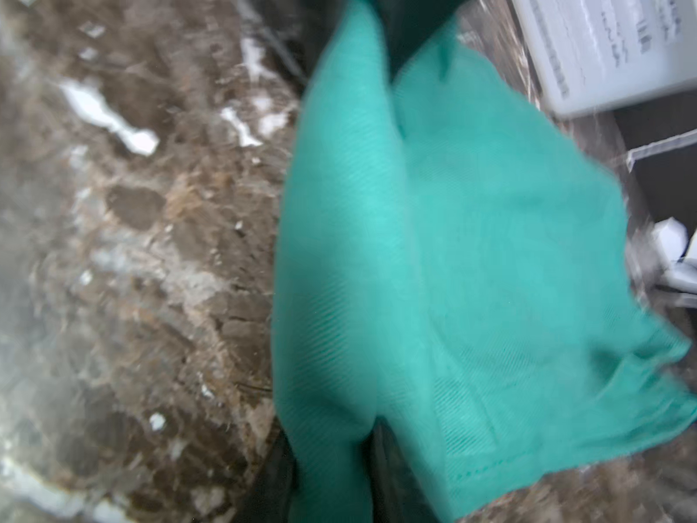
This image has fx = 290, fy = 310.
shallower of point column 65, row 325 and point column 234, row 30 = Point column 65, row 325
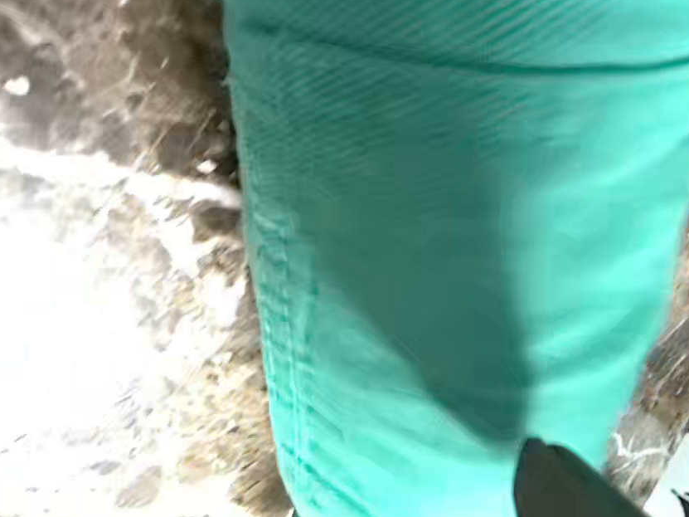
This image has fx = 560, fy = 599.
shallower of point column 254, row 355 and point column 113, row 395 = Point column 113, row 395
